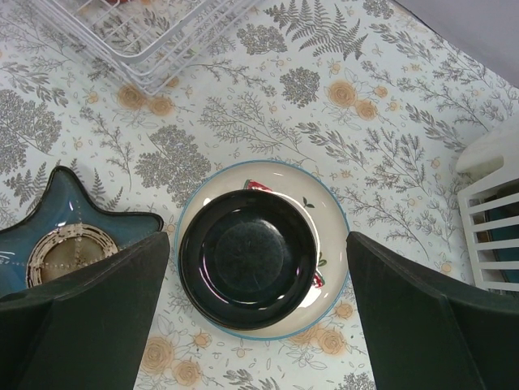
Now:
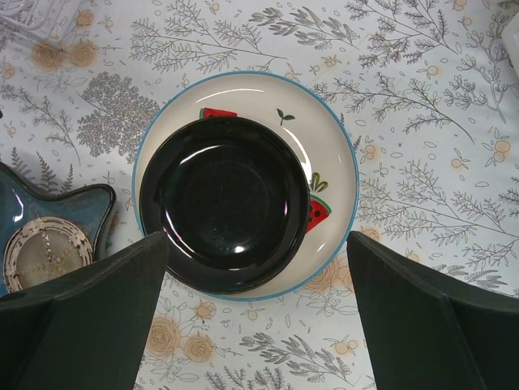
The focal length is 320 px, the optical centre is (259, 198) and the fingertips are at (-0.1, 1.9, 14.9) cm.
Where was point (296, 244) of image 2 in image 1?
[296, 302]
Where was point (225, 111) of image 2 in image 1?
[266, 187]
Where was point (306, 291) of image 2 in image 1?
[289, 342]
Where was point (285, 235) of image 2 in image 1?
[288, 293]
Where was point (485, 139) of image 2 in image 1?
[436, 259]
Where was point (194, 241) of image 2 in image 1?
[216, 279]
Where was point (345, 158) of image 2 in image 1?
[344, 246]
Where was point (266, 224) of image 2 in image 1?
[276, 281]
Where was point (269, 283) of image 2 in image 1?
[266, 328]
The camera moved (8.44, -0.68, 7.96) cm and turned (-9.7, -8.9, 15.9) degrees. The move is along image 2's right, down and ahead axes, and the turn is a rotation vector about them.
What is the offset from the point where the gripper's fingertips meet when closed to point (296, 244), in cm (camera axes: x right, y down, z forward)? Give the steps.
Match in image 1: (296, 302)
Lens distortion: small
Corrected for the turn = (296, 302) rotated by (9.7, 8.9, -15.9) degrees = (365, 227)
Disparity in x = 365 − 296 = 69 px
Pixels from centre = 365 − 259 = 106 px
Depth = (focal length × move right − pixels from centre × move ahead) / disparity = (320 × 8.44 − 106 × 7.96) / 69 = (2700.8 − 843.76) / 69 = 1857.04 / 69 = 26.9 cm
Right of the camera = (x − centre x) × depth / focal length = (296 − 259) × 26.9 / 320 = 3.1 cm
Down from the camera = (y − centre y) × depth / focal length = (244 − 198) × 26.9 / 320 = 3.9 cm
Offset = (right, down, depth) − fingertips = (3.1, 3.9, 26.9) − (-0.1, 1.9, 14.9) = (3.2, 2.0, 12.0) cm
Between the fingers? no
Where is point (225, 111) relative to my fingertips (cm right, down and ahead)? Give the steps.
Match in image 1: (266, 187)
Lens distortion: small
Corrected for the turn = (266, 187) rotated by (9.7, 8.9, -15.9) degrees = (305, 123)
Disparity in x = 305 − 225 = 80 px
Pixels from centre = 305 − 259 = 46 px
Depth = (focal length × move right − pixels from centre × move ahead) / disparity = (320 × 8.44 − 46 × 7.96) / 80 = (2700.8 − 366.16) / 80 = 2334.64 / 80 = 29.2 cm
Right of the camera = (x − centre x) × depth / focal length = (225 − 259) × 29.2 / 320 = -3.1 cm
Down from the camera = (y − centre y) × depth / focal length = (111 − 198) × 29.2 / 320 = -7.9 cm
Offset = (right, down, depth) − fingertips = (-3.1, -7.9, 29.2) − (-0.1, 1.9, 14.9) = (-3.0, -9.8, 14.3) cm
Between the fingers? no
